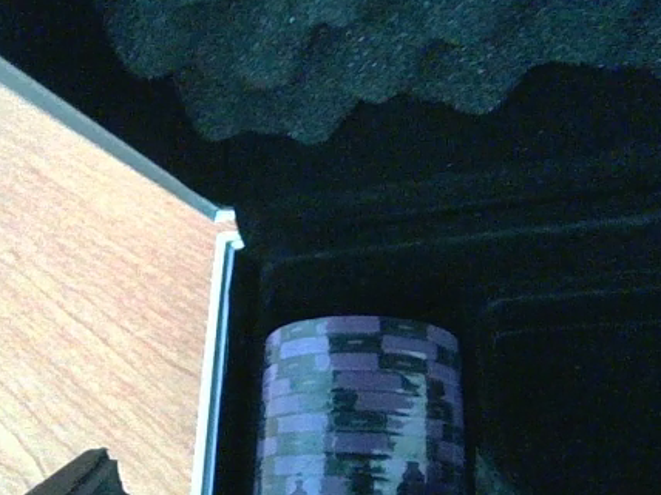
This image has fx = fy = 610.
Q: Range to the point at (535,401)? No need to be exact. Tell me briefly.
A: The point at (535,401) sits 5 in from the camera.
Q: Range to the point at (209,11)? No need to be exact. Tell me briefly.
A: The point at (209,11) sits 4 in from the camera.
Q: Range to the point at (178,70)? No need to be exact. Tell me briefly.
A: The point at (178,70) sits 4 in from the camera.
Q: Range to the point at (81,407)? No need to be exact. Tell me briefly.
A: The point at (81,407) sits 7 in from the camera.
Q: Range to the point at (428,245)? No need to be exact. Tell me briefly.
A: The point at (428,245) sits 5 in from the camera.
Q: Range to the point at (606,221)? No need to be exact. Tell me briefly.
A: The point at (606,221) sits 4 in from the camera.
